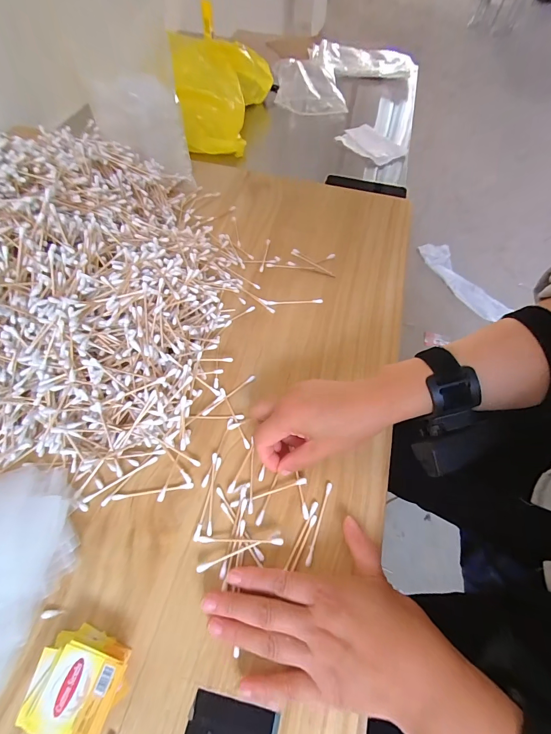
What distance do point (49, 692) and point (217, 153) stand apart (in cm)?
84.6

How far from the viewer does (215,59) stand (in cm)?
74.9

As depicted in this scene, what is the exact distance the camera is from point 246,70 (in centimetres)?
80.9

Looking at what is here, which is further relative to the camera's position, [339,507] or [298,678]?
[339,507]

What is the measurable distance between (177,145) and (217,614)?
0.64m

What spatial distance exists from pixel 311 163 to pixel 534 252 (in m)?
1.02

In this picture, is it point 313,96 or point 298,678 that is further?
point 313,96

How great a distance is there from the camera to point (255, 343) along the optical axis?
40.1cm

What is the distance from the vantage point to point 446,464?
0.27 m

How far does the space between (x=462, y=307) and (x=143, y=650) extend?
1.23 metres

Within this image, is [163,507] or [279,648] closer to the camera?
[279,648]

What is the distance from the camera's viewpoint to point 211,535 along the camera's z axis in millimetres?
284

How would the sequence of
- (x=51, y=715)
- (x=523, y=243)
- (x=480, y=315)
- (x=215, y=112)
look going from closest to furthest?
1. (x=51, y=715)
2. (x=215, y=112)
3. (x=480, y=315)
4. (x=523, y=243)

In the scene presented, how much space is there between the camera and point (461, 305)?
1.14 meters

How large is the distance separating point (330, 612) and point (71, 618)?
0.20 m

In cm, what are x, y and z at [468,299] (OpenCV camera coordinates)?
(68.0, -23.8, 116.3)

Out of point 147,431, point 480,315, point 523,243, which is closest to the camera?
point 147,431

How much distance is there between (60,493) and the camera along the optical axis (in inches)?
11.50

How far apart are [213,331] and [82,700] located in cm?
32.2

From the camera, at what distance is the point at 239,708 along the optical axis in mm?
229

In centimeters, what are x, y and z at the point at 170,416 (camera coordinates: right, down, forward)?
(-10.4, 4.9, 32.7)

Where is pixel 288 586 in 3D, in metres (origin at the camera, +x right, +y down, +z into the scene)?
(0.010, 0.167, 0.252)

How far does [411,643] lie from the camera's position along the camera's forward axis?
0.675 feet
